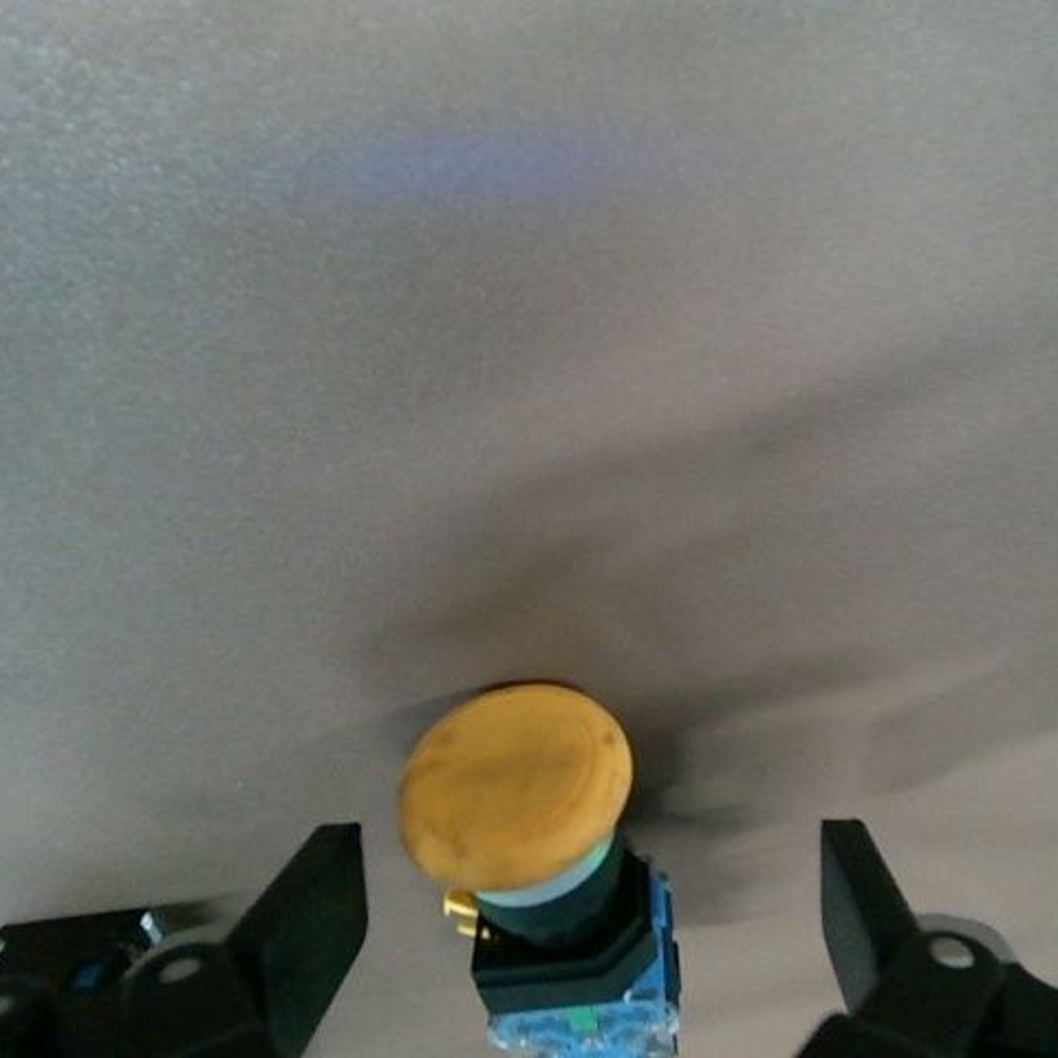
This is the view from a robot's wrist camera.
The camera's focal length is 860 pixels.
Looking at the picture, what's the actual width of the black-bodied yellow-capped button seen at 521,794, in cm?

3.7 cm

